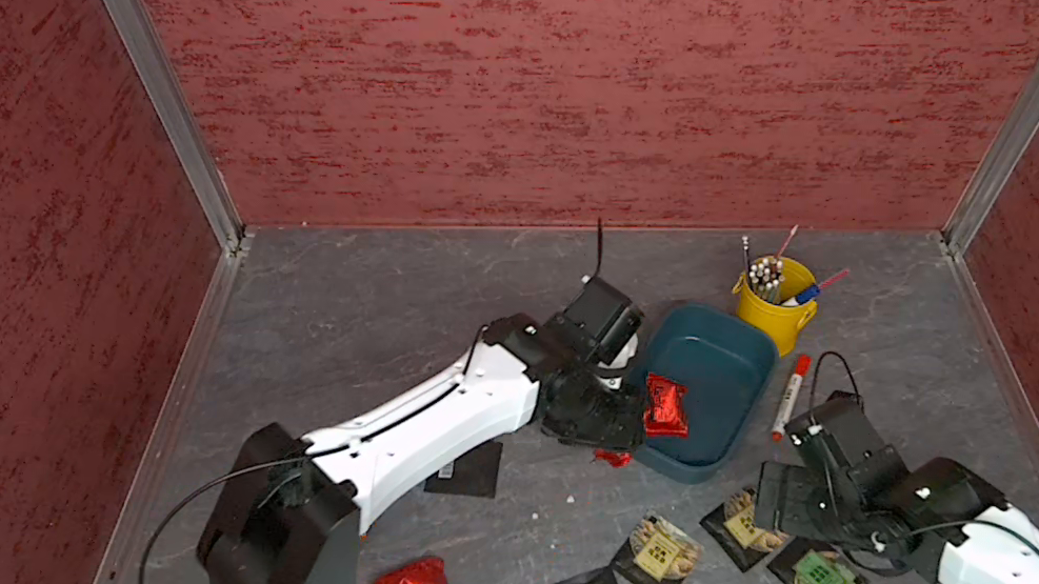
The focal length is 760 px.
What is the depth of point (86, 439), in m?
0.90
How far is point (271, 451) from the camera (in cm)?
47.7
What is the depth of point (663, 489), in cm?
95.3
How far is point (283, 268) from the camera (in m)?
1.19
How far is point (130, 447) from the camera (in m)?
1.00
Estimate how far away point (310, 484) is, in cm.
50.5
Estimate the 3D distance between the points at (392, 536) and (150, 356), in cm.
43.6
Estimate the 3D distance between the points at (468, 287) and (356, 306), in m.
0.17
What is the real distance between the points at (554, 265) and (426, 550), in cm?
48.6
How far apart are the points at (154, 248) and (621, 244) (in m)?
0.68
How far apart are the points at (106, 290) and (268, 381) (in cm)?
22.9
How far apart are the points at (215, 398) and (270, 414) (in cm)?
8.5
